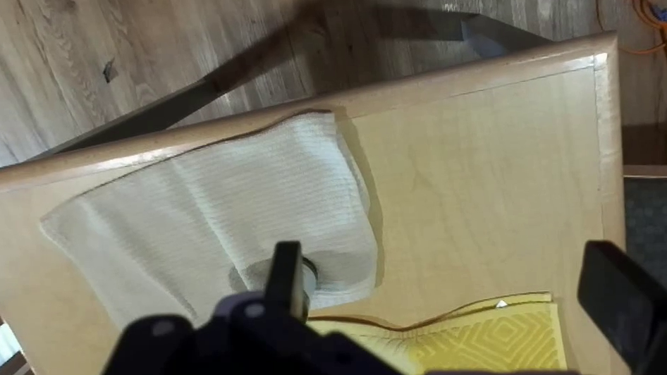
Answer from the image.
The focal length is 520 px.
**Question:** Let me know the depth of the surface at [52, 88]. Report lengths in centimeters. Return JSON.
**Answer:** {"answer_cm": 148.0}

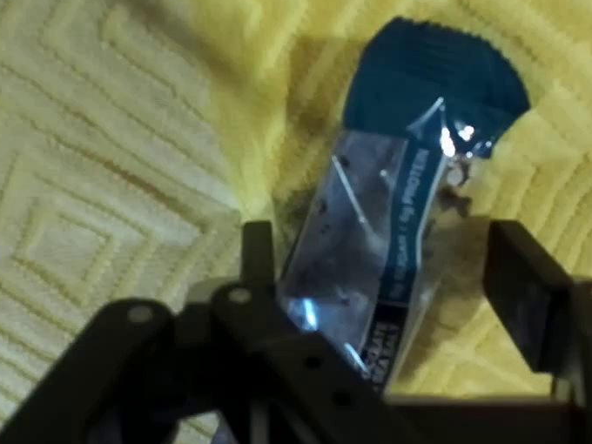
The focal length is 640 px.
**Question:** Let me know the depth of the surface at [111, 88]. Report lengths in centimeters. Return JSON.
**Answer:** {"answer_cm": 16.1}

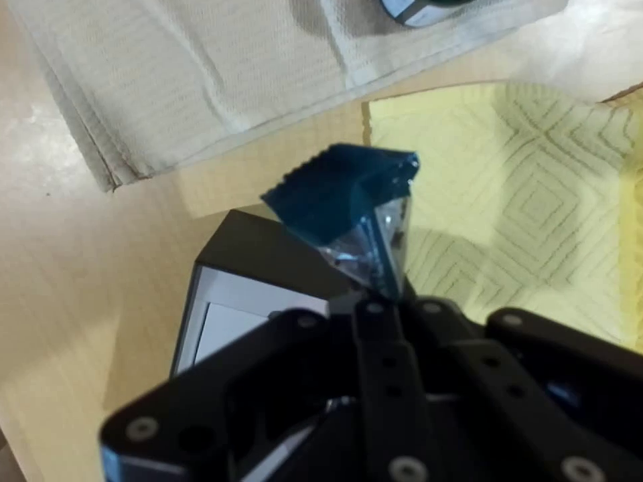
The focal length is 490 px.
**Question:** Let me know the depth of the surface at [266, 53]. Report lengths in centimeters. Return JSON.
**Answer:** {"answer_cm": 30.9}

